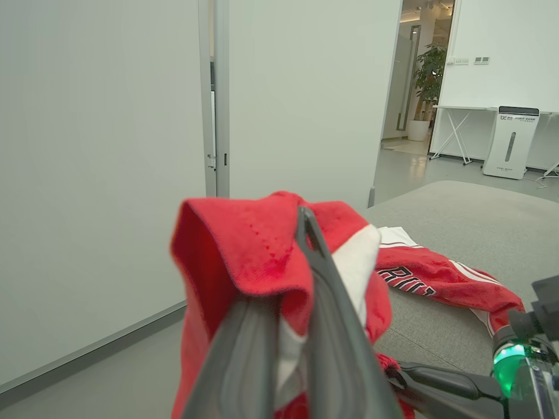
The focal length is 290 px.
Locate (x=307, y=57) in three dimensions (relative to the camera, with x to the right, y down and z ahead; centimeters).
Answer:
(9.4, -50.5, 92.0)

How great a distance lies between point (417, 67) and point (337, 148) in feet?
11.792

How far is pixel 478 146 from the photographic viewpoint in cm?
307.5

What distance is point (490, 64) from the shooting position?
2698mm

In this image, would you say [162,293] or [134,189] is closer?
[134,189]

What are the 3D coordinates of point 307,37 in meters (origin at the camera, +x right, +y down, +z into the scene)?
(0.092, -0.558, 0.895)

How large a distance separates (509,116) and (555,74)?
575 mm

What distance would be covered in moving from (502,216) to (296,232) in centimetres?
93.2

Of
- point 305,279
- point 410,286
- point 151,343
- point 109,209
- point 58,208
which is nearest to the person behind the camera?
point 305,279

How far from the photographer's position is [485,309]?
379mm

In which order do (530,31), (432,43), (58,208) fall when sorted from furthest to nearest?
(432,43)
(530,31)
(58,208)

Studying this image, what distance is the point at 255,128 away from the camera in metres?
0.857

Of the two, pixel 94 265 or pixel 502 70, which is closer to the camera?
pixel 94 265

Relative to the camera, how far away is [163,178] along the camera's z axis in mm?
700

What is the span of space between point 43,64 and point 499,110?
3.216 m

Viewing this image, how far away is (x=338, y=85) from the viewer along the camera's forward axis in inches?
42.00

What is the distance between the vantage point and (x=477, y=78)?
282.7 centimetres

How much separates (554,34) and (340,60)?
8.847ft

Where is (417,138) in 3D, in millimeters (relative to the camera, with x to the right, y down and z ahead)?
(2077, -1064, 4192)

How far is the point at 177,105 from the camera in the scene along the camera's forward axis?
0.672 m

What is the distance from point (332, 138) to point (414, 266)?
771mm

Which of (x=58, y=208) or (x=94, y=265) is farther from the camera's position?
(x=94, y=265)

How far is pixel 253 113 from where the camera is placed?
0.835 meters
